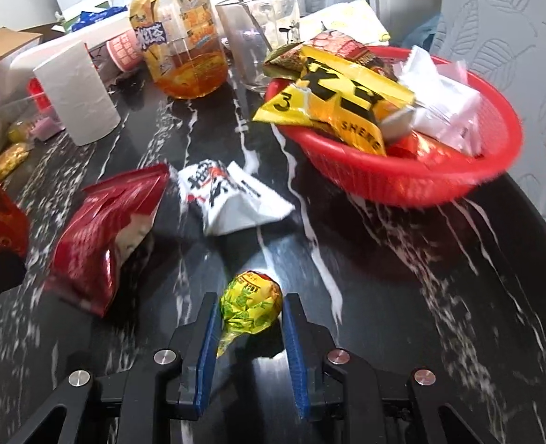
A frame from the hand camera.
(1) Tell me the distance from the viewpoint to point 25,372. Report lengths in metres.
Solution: Estimated at 0.128 metres.
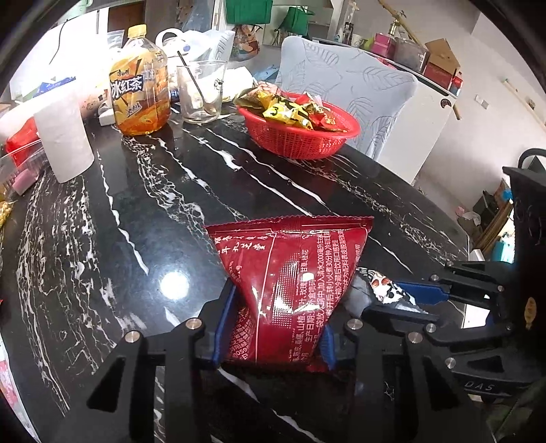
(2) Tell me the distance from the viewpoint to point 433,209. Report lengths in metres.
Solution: Estimated at 0.263 metres.
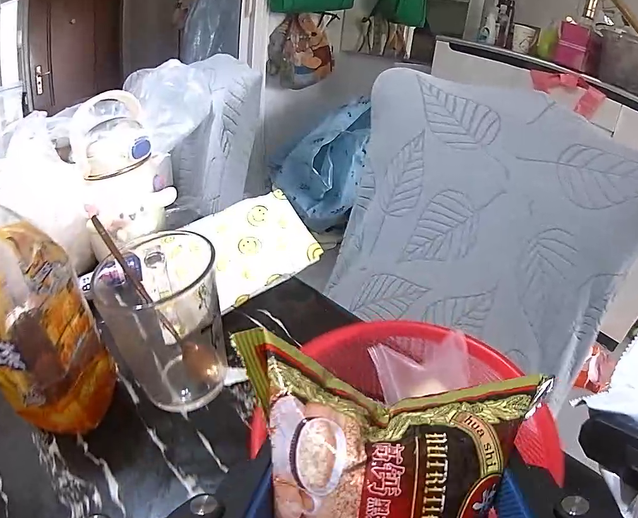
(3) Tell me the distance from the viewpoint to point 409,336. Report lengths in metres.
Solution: Estimated at 0.259 metres.
